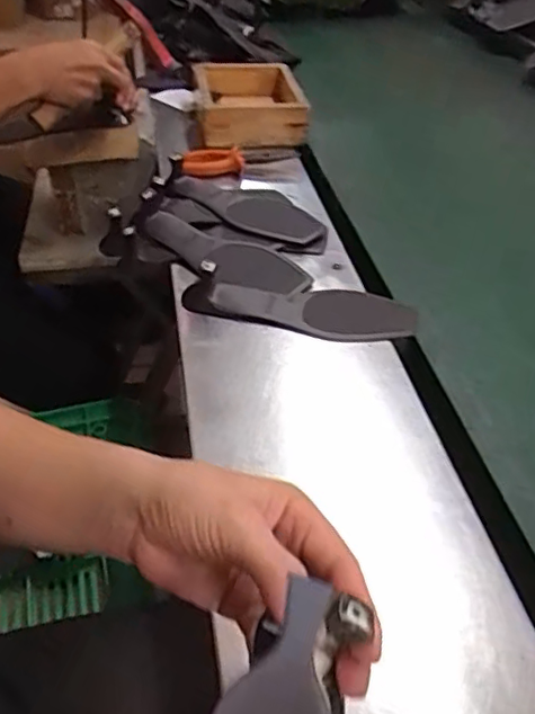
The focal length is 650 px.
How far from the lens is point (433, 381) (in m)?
0.60

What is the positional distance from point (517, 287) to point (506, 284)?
0.091 feet

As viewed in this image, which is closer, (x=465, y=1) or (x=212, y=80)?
(x=212, y=80)

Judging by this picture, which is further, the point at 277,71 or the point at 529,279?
the point at 529,279

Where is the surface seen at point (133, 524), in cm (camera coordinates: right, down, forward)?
(-6.8, 8.4, 33.3)

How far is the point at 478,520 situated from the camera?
485mm

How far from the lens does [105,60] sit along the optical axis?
2.642ft

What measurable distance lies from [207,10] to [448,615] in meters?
1.11

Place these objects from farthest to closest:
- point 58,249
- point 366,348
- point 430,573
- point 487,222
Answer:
1. point 487,222
2. point 58,249
3. point 366,348
4. point 430,573

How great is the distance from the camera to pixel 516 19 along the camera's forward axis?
1450 millimetres

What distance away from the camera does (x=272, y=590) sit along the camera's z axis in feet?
0.94

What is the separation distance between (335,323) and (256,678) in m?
0.43

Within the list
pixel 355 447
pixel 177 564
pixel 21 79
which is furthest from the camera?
pixel 21 79

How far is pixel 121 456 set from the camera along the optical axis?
344mm

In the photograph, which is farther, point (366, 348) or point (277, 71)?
point (277, 71)

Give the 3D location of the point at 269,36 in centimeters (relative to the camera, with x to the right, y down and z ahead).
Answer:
(0.5, -65.1, 128.4)

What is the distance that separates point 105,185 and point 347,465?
617 millimetres

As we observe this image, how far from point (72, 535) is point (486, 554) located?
11.09 inches

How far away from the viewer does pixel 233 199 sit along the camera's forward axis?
2.640ft

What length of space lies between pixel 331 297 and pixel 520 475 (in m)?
0.24

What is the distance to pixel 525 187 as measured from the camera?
3.717 feet

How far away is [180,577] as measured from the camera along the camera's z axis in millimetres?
329

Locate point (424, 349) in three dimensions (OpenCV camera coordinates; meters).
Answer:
(0.155, -0.008, 0.655)
